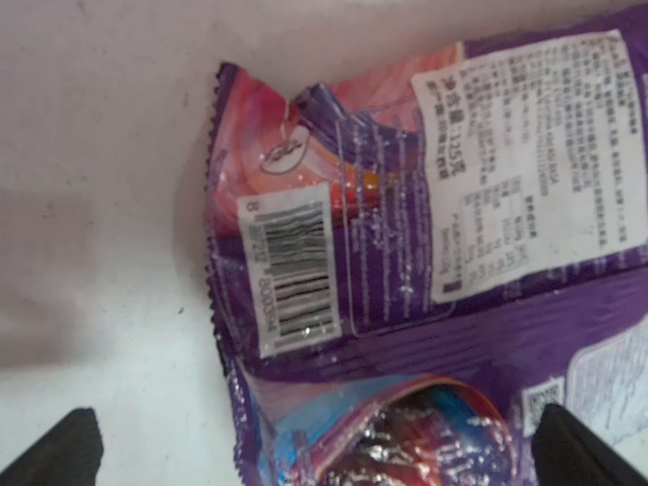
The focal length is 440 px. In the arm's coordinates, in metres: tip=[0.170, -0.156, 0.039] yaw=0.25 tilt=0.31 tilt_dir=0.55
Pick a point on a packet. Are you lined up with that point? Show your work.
Packet: pixel (488, 228)
Where the gripper would land: (303, 438)
Gap right in the picture: about 0.046 m
Gap up in the picture: about 0.038 m
Picture right, in the arm's axes = (cos(yaw), sin(yaw)) = (cos(0.25), sin(0.25)) = (0.969, 0.247)
Picture up, in the arm's axes = (-sin(yaw), cos(yaw)) = (-0.247, 0.969)
Move = gap right * picture right + gap up * picture up = 0.046 * (0.969, 0.247) + 0.038 * (-0.247, 0.969) = (0.035, 0.048) m
Goal = tip + move = (0.170, -0.156) + (0.035, 0.048) = (0.205, -0.108) m
Distance to move = sqrt(0.035^2 + 0.048^2) = 0.059 m
Lined up (within 0.02 m)? 0.059 >= 0.02, so no
